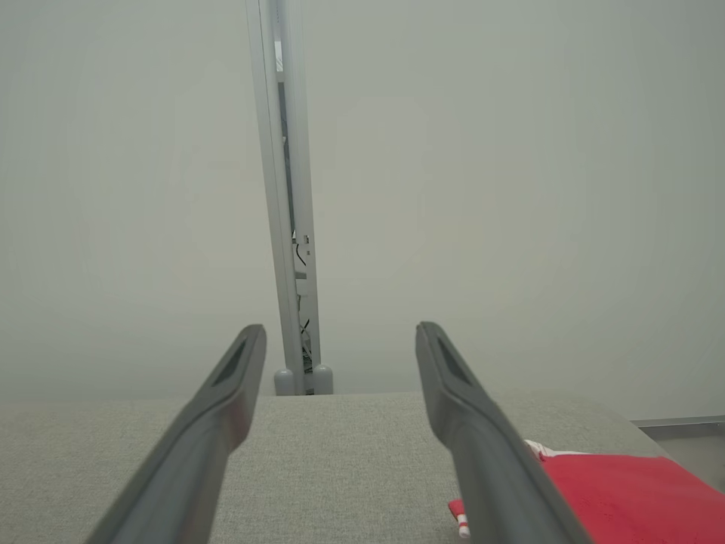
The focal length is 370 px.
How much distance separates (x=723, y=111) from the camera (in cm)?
63.5

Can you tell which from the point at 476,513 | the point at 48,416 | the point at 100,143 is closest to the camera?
the point at 476,513

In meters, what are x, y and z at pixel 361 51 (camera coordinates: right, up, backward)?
(-0.004, 0.338, -0.596)

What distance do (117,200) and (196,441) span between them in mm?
684

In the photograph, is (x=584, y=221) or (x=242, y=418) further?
(x=584, y=221)

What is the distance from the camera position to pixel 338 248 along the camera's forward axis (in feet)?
2.198

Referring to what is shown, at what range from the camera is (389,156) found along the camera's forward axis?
2.090 ft

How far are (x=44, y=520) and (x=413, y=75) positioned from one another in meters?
0.695

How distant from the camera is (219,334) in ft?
2.243

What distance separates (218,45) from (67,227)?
39.8cm

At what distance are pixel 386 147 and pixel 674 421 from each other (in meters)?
0.837

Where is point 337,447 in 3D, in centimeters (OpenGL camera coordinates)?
(-2.5, -16.8, -34.3)

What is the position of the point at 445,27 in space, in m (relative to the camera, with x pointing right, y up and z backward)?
(0.124, 0.367, -0.594)

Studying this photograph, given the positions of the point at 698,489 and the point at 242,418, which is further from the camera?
the point at 698,489

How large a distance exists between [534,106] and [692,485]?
0.556m

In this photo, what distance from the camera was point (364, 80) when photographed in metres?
0.607

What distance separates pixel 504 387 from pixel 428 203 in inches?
15.87

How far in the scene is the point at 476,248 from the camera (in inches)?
26.79

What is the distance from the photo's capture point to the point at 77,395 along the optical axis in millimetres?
680

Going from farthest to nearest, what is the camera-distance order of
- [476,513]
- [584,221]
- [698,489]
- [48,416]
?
[584,221] > [48,416] > [698,489] > [476,513]

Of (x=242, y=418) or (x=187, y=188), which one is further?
(x=187, y=188)

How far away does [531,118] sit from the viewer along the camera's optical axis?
0.633m

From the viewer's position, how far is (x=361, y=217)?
0.658 metres
